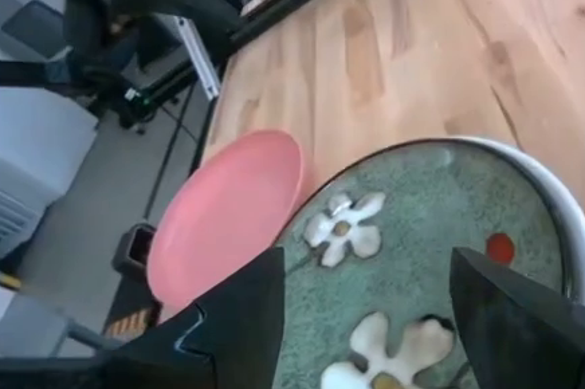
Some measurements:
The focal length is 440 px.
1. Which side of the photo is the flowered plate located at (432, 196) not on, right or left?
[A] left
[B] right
[A] left
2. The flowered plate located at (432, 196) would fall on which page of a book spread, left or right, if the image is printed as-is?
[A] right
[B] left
[A] right
